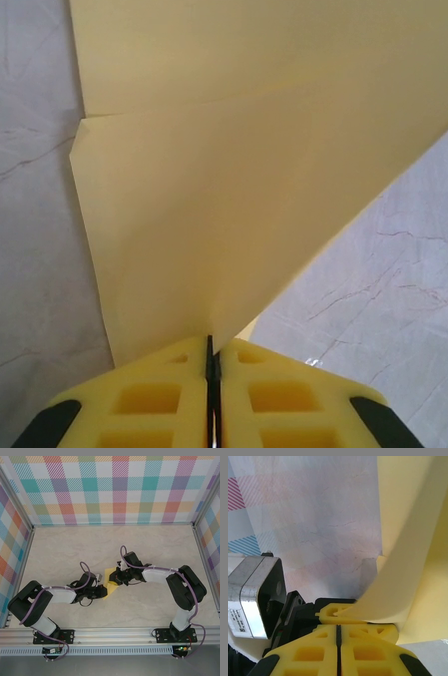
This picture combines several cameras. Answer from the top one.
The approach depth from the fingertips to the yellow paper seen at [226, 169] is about 2.8 cm.
